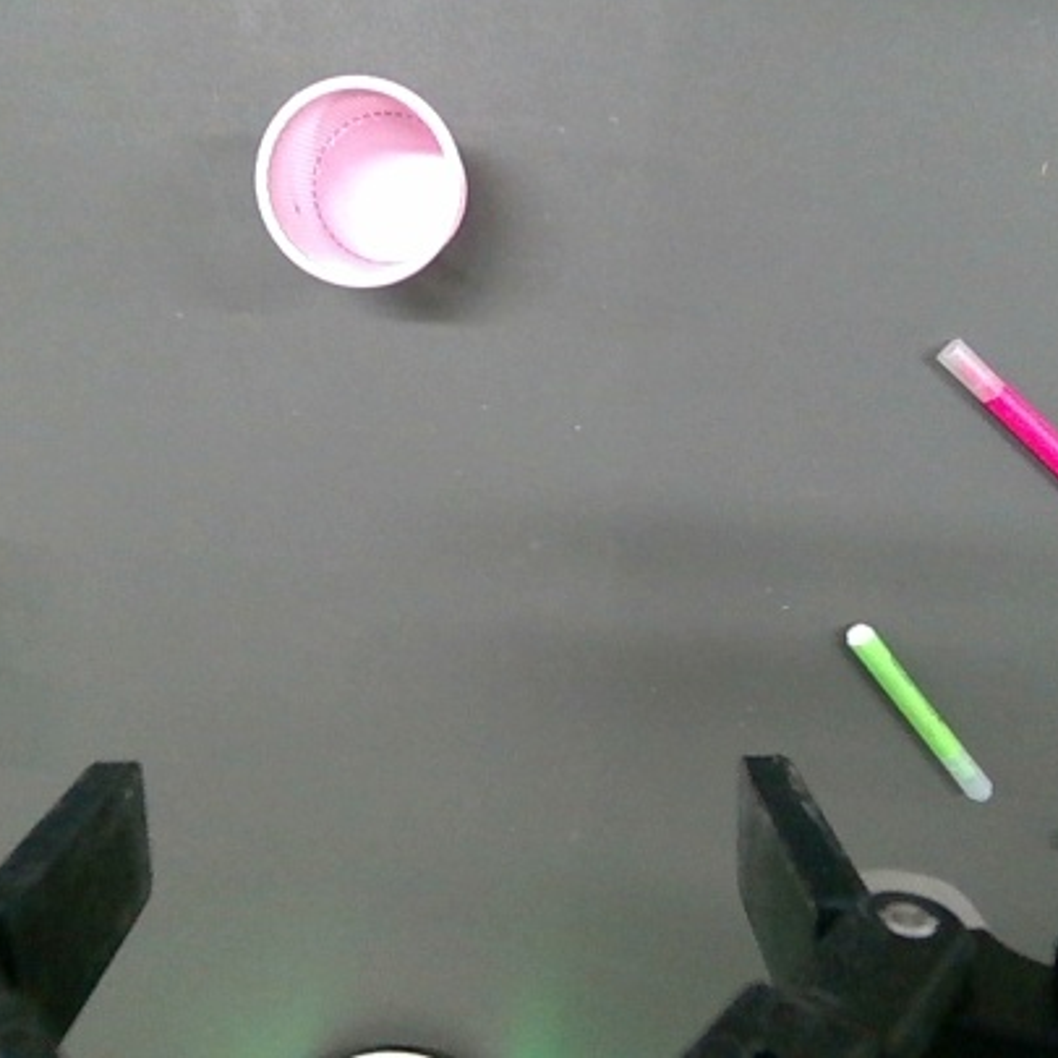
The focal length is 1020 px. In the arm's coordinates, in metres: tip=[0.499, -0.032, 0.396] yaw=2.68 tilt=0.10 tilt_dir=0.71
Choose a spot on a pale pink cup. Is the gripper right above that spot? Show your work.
Pale pink cup: pixel (359, 186)
Spot straight below the gripper: (518, 426)
Error right in the image ≈ -0.081 m
Error up in the image ≈ 0.131 m
Image right, in the arm's axes = (cos(yaw), sin(yaw)) = (cos(2.68), sin(2.68)) = (-0.895, 0.445)
Image up, in the arm's axes = (-sin(yaw), cos(yaw)) = (-0.445, -0.895)
Move = error right × image right + error up × image up = -0.081 × (-0.895, 0.445) + 0.131 × (-0.445, -0.895) = (0.014, -0.153) m
Target = tip + move = (0.499, -0.032) + (0.014, -0.153) = (0.513, -0.185) m
Distance to move = √(0.014² + (-0.153)²) = 0.154 m
Lined up (within 0.02 m)? 0.154 ≥ 0.02, so no
